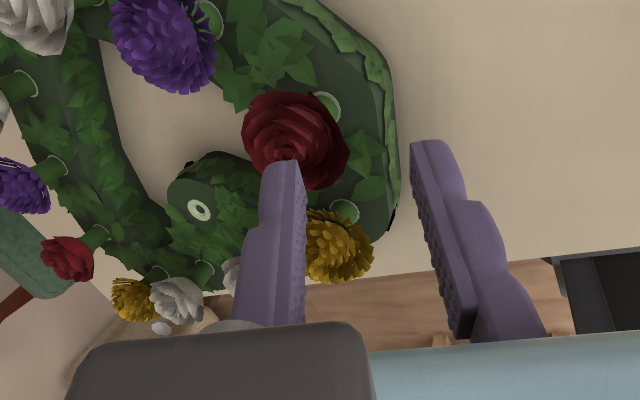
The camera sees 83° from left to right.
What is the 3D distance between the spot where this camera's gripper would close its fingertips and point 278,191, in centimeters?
1.8

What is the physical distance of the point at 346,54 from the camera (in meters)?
0.184

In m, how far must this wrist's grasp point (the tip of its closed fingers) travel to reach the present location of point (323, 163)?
0.055

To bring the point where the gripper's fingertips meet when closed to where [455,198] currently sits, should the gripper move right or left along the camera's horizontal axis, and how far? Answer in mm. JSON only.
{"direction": "right", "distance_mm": 39}

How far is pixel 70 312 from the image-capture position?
2.091m

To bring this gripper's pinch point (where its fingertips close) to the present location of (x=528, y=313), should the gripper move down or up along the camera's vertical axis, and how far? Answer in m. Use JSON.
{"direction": "down", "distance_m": 0.029}

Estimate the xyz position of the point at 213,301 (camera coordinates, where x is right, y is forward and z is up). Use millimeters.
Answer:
(-574, 1940, -547)

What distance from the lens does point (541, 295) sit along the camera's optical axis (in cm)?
127.0

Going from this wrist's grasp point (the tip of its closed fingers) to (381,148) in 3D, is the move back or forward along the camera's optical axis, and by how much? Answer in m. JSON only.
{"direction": "forward", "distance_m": 0.080}

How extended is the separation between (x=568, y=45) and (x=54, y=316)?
8.399ft

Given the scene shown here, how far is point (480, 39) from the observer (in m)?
0.193

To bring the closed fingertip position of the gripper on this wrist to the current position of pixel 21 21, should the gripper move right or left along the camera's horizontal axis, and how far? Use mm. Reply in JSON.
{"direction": "left", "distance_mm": 138}

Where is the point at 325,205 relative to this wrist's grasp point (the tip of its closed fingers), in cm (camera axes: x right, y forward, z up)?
(0.9, 12.0, -1.1)

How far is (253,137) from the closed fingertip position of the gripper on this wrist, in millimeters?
62

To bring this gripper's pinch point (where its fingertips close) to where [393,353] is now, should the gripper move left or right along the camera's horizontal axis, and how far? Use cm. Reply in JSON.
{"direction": "right", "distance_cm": 1.7}

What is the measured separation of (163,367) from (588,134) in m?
0.240

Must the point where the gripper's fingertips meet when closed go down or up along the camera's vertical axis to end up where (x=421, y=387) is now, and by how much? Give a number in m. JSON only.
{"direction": "down", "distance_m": 0.034}

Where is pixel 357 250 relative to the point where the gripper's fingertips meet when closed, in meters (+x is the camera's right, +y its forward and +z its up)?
(0.026, 0.084, -0.036)

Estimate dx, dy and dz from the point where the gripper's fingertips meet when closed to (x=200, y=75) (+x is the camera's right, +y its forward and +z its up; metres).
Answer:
(-0.053, 0.057, 0.053)

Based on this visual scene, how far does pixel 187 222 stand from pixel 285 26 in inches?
7.41
